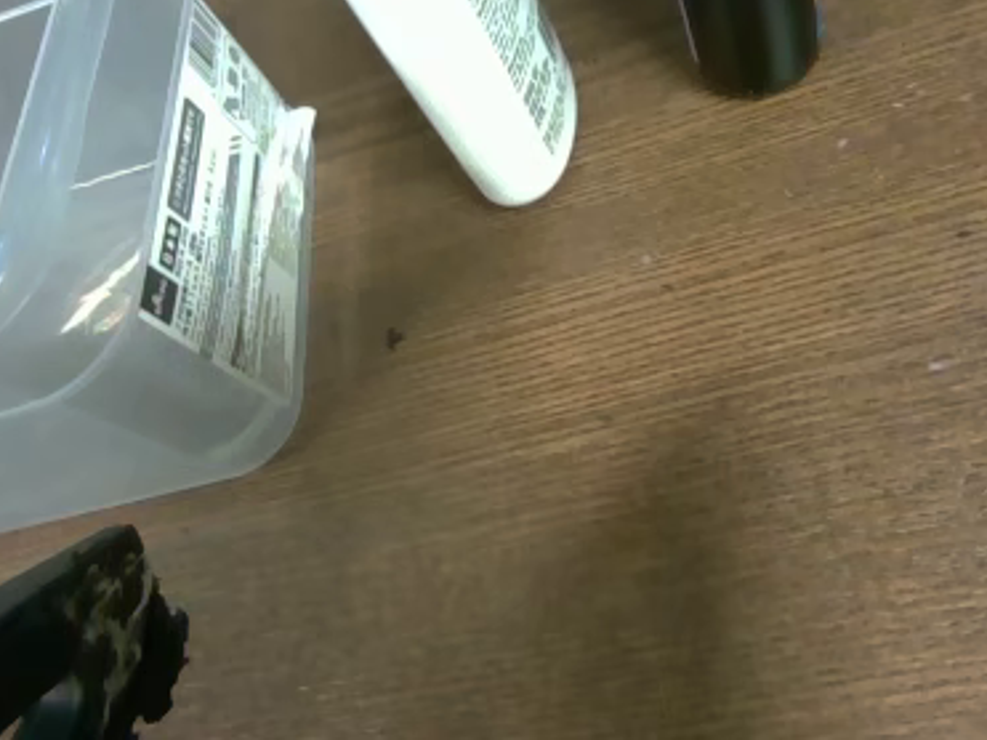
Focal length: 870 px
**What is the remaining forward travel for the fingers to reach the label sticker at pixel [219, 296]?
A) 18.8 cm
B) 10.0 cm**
B)

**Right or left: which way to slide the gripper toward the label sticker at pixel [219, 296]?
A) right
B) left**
B)

